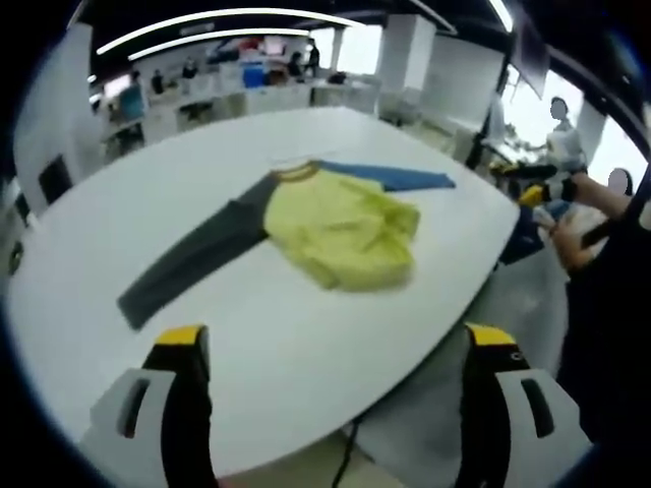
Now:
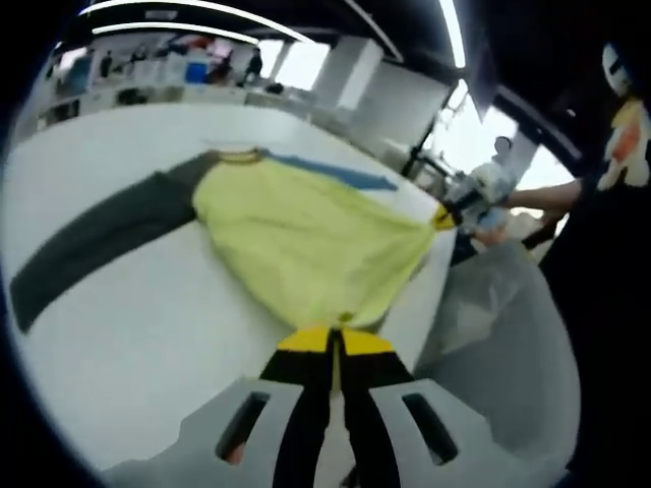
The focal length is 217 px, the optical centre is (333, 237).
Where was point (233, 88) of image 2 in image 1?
[295, 86]
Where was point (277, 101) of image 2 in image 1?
[341, 92]
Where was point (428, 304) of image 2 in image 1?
[453, 308]
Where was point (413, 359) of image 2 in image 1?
[419, 355]
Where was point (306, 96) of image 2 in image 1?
[370, 81]
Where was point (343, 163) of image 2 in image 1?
[401, 161]
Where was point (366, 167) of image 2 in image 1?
[428, 164]
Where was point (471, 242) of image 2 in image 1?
[538, 231]
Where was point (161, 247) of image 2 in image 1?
[240, 263]
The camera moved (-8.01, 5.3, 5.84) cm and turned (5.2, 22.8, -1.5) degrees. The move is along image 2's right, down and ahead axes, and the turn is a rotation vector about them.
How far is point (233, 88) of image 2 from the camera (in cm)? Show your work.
Same point in image 1: (295, 86)
Lens distortion: too large to triangulate
Depth by eye ≈ 180.1 cm
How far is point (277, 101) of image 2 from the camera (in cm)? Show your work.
Same point in image 1: (341, 92)
Lens distortion: too large to triangulate
Depth by eye ≈ 229.0 cm
